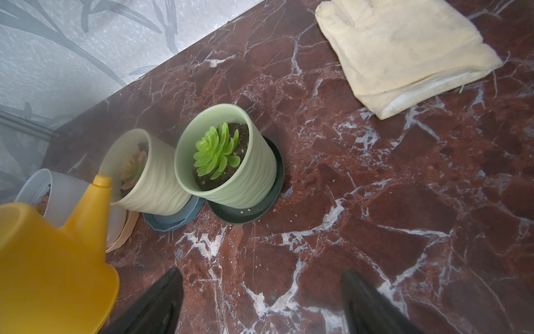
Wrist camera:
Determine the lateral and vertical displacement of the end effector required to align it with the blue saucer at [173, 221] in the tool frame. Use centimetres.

It's 14.6 centimeters left and 12.3 centimeters down in the gripper's frame.

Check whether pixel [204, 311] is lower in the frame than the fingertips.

Yes.

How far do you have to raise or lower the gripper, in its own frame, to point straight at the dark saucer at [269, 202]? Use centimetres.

The gripper's vertical error to the dark saucer at [269, 202], expressed in its own frame, is 6.2 centimeters down.

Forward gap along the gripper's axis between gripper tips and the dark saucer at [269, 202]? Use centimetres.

Roughly 14.3 centimeters ahead of the tips.

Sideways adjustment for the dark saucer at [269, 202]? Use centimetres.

Maybe 0.9 centimeters right.

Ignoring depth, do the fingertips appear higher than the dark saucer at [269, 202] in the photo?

No.

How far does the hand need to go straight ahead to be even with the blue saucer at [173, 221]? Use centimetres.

Approximately 17.5 centimeters.

